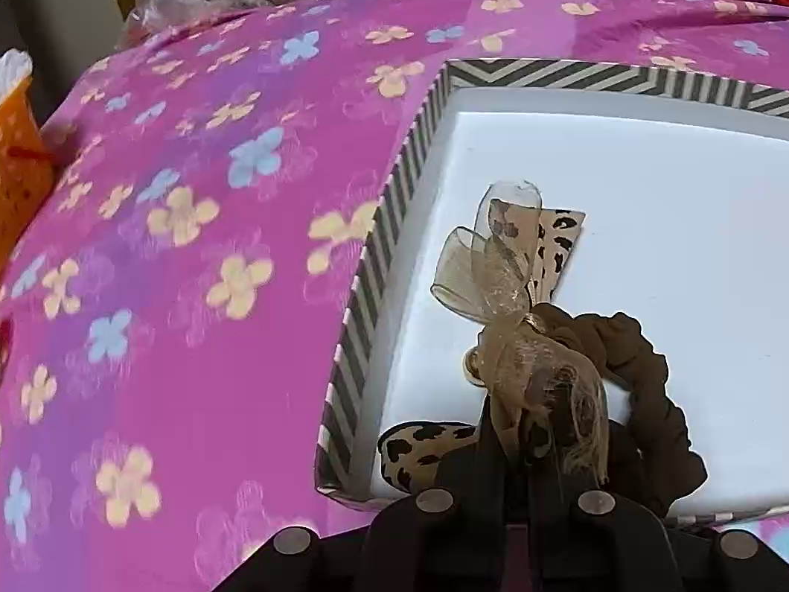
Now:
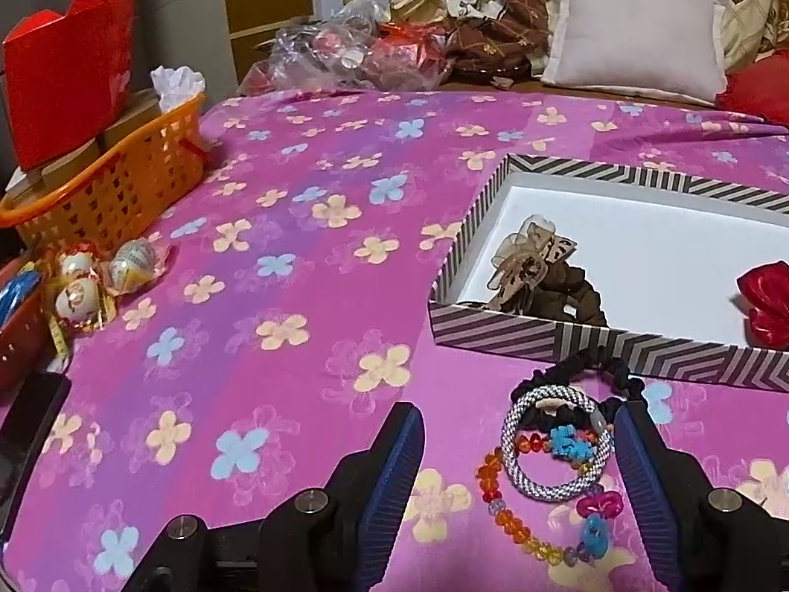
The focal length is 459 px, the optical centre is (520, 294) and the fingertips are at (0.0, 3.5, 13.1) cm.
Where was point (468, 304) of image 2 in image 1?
[404, 423]
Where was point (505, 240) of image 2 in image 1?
[453, 243]
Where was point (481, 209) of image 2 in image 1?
[413, 164]
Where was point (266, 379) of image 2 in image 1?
[130, 590]
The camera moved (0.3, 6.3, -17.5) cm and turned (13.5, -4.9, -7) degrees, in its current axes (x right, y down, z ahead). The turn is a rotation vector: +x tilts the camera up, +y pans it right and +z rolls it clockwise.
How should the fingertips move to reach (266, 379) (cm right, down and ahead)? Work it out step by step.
In image 1: (130, 590)
Lens distortion: too large to triangulate
Estimated depth ~ 26.1 cm
Right of the camera ~ -16.5 cm
Down from the camera ~ 5.5 cm
From the fingertips = (right, down, depth) - fingertips = (-16.5, 5.5, 26.1) - (0.0, 3.5, 13.1) = (-16.5, 2.0, 13.0) cm
Would closing now pinch that exact spot? no
